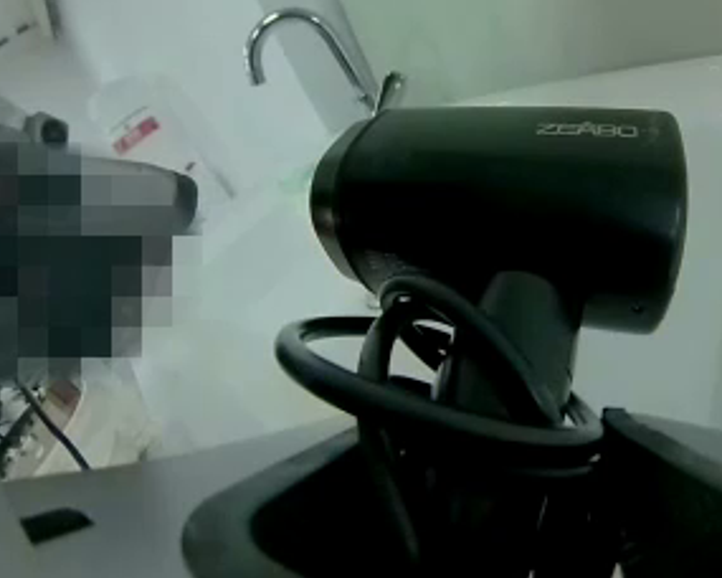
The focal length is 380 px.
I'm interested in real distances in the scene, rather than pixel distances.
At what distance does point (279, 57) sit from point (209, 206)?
100.1 centimetres

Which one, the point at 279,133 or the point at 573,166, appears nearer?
the point at 573,166

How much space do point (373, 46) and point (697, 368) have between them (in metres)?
0.764

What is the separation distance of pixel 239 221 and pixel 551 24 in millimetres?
661

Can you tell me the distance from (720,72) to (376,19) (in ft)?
1.967

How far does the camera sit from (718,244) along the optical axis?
15.2 cm

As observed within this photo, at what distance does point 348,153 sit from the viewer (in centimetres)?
12.9

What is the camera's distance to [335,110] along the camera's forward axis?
0.714 m

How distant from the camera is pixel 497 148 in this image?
0.329 feet

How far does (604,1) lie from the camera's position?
0.322 metres

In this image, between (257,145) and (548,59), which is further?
(257,145)

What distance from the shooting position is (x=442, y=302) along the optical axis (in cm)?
10.3

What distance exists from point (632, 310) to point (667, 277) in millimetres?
14

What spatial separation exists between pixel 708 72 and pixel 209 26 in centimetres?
97.1

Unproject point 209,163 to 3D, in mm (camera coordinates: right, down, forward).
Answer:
(-608, -458, 1497)

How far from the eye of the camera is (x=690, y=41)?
0.275m

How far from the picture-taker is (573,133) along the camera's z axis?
0.090 metres

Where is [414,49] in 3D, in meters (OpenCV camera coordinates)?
(0.070, -0.425, 0.607)

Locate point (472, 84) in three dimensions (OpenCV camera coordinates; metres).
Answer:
(0.172, -0.346, 0.573)

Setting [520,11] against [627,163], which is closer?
[627,163]

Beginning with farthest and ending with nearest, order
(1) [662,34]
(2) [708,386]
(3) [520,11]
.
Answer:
(3) [520,11], (1) [662,34], (2) [708,386]

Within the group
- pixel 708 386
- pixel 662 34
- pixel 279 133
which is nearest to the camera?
pixel 708 386

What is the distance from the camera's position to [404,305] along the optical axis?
0.370 feet
